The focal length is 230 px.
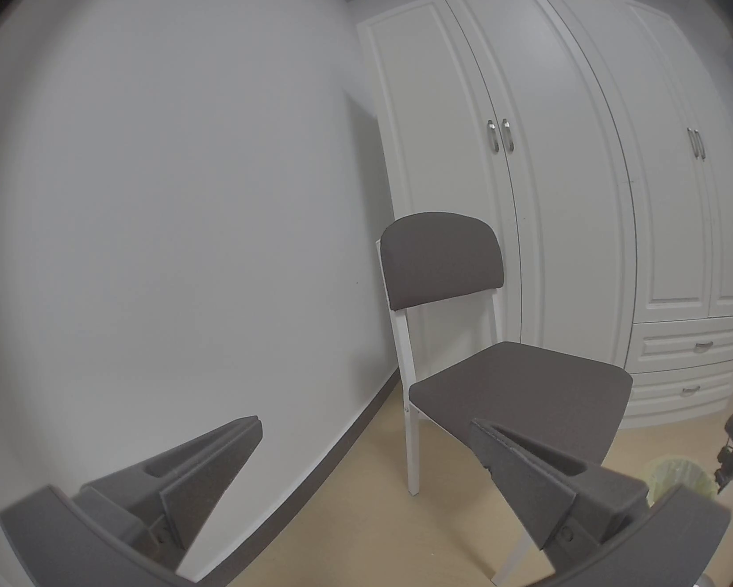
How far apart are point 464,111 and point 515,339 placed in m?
0.767

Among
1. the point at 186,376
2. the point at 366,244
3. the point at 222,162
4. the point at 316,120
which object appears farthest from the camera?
the point at 366,244

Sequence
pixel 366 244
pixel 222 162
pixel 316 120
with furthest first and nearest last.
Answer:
pixel 366 244 → pixel 316 120 → pixel 222 162

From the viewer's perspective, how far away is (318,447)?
661mm

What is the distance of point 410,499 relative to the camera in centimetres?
53.5

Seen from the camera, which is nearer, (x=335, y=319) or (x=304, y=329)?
(x=304, y=329)

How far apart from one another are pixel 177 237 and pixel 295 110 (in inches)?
24.29

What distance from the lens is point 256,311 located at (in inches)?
20.98

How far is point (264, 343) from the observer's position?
54.4 centimetres

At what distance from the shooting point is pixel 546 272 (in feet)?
1.951

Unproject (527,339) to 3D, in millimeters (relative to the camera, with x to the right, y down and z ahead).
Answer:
(534, 144, 655)

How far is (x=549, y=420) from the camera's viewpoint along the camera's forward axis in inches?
10.50

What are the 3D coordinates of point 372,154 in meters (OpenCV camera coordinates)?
(0.033, -0.770, 1.168)

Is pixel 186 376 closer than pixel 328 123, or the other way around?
pixel 186 376

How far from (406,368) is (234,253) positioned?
0.474 m

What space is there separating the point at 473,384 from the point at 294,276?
543 mm

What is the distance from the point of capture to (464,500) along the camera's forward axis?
0.493m

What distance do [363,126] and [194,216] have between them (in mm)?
1066

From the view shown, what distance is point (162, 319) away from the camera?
336mm

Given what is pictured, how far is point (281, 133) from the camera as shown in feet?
2.018

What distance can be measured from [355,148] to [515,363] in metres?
1.097

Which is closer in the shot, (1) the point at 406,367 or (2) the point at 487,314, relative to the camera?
(1) the point at 406,367

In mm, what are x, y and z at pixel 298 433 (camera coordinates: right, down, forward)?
(-204, 417, 602)
